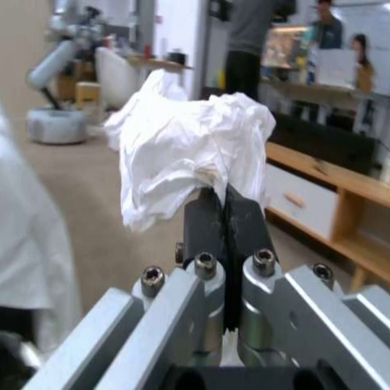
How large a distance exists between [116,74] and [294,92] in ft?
6.248

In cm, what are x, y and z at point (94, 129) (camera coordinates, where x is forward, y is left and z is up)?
(312.5, 119.2, 58.5)

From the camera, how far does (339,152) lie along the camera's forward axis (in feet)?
4.980

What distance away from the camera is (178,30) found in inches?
156.52

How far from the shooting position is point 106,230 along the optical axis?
143.2cm

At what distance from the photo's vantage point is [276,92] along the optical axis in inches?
129.86

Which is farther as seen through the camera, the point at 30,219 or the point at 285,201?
the point at 285,201

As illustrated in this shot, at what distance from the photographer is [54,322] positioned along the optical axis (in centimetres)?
59.4

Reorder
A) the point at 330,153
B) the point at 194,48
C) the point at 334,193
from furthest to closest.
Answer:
1. the point at 194,48
2. the point at 330,153
3. the point at 334,193

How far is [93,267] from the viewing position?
1166 millimetres

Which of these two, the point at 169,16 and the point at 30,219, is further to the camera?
the point at 169,16

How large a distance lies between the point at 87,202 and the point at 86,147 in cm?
112.4

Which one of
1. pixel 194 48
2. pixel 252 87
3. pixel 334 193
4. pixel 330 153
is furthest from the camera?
pixel 194 48

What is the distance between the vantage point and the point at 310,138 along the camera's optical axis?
1669mm

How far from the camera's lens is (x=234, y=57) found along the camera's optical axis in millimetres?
2502

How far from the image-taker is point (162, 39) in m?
4.207

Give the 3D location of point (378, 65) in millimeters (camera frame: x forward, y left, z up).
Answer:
(3647, -2547, 1352)

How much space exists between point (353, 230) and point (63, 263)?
1430 millimetres

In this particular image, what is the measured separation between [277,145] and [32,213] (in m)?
1.603

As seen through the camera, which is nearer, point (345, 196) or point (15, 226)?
point (15, 226)

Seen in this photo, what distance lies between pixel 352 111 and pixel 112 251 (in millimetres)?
2599

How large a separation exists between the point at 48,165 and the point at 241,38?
1.890 m

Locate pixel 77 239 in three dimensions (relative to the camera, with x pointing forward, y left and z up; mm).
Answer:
(1324, 593, -168)
